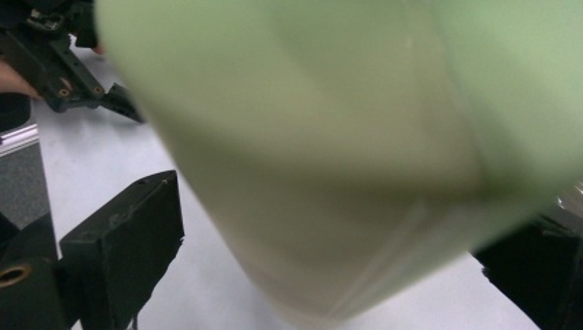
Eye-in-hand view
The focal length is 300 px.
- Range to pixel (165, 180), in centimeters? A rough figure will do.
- approx. 8 cm
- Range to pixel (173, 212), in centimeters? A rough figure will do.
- approx. 8 cm
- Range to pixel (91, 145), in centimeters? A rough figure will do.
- approx. 25 cm
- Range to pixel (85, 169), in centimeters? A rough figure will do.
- approx. 24 cm
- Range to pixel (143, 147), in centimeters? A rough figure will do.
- approx. 25 cm
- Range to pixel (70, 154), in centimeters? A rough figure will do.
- approx. 25 cm
